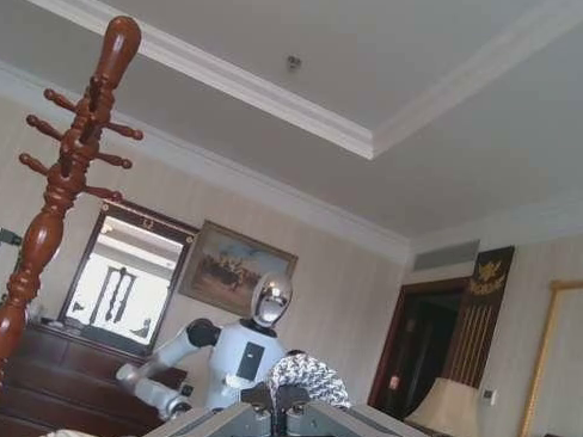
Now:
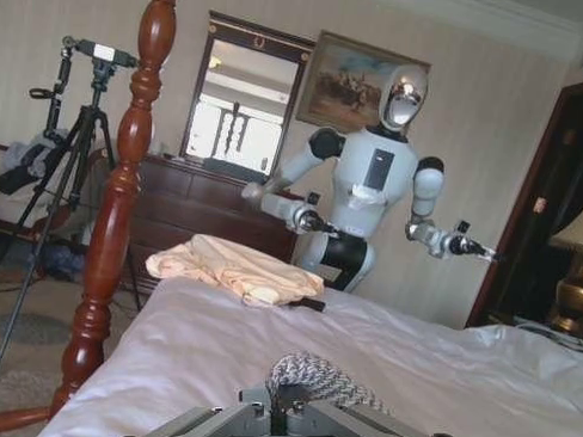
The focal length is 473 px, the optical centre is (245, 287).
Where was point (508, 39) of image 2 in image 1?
[358, 244]
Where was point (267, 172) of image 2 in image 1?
[147, 341]
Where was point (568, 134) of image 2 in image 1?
[409, 323]
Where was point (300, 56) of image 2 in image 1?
[185, 239]
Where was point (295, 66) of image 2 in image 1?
[180, 245]
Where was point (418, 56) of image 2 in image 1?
[288, 249]
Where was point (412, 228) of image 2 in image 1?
hidden
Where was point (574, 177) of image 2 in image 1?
[418, 359]
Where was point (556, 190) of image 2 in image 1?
[405, 369]
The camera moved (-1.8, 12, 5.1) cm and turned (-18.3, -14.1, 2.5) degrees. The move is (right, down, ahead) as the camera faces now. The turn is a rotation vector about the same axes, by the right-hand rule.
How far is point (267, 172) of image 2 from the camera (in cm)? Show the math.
In image 1: (147, 341)
Lens distortion: small
Corrected for the turn = (147, 341) rotated by (18.3, 14.1, -2.5) degrees = (264, 190)
Shift in y = 190 - 172 = 18 px
Pixels from centre = 190 - 287 = -97 px
Depth = (focal length * move down - pixels from centre * move ahead) / shift = (473 * 12 - (-97) * 5.1) / 18 = (5676 - (-494.7)) / 18 = 6170.7 / 18 = 342.8 cm
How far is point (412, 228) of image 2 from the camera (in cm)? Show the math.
In image 1: hidden, so can't triangulate
Depth by eye ≈ 200.2 cm
